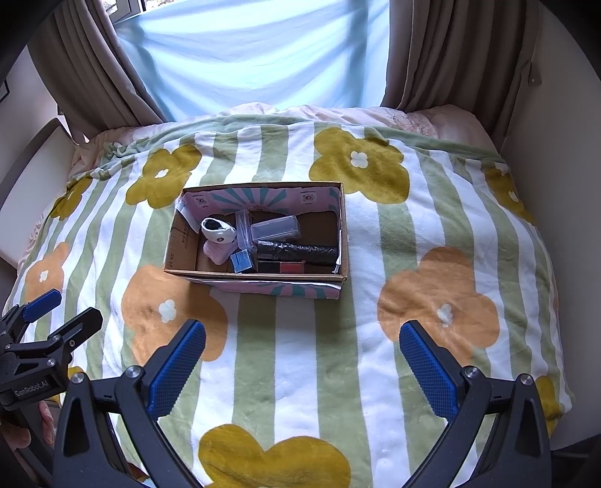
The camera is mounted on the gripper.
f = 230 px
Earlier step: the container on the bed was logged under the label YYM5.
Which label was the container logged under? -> YYM5
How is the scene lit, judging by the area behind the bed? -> Daylight comes through a window partly covered by a light blue cloth.
Is point (157, 273) less than 20 cm out from the lens? -> Nope
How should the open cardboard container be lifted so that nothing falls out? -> Keep it level and upright
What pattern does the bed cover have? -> It has green and white stripes with large mustard and orange flowers.
